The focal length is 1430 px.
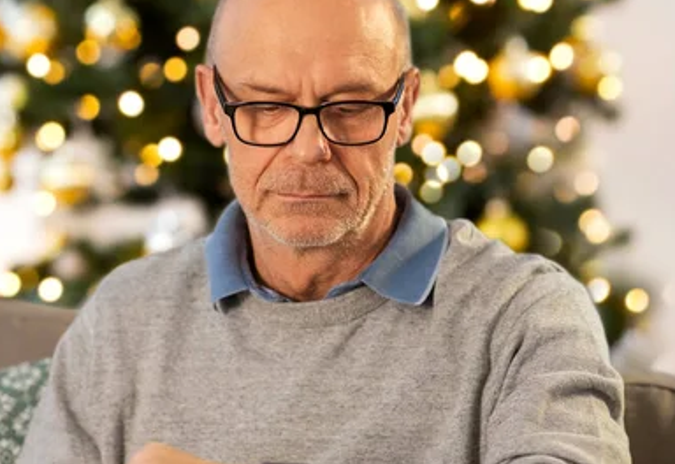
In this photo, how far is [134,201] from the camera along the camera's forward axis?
3336 millimetres

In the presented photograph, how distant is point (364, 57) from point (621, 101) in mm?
2533

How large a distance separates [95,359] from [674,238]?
2.57m

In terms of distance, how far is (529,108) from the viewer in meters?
3.48

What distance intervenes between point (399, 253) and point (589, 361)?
29cm

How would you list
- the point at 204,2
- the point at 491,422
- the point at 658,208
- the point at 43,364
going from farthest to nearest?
the point at 658,208 > the point at 204,2 > the point at 43,364 > the point at 491,422

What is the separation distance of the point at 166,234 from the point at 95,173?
241mm

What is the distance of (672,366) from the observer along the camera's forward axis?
13.1 feet

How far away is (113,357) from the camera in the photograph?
5.47 feet

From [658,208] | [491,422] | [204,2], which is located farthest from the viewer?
[658,208]

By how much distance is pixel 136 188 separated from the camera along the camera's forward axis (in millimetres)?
3323

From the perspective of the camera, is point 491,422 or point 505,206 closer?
point 491,422

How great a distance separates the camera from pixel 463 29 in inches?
133

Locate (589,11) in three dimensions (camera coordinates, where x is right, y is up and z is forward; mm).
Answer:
(602, 527, 3429)

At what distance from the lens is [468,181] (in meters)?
3.28

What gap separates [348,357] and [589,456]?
36 cm

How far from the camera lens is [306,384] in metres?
1.56

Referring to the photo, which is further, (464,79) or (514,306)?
(464,79)

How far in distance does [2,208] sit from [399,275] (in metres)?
3.04

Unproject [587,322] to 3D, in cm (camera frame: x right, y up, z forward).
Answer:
(25, -9, 146)

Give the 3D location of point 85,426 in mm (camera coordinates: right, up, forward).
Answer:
(-295, -227, 1659)

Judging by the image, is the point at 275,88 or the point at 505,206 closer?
the point at 275,88

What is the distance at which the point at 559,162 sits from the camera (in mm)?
3528
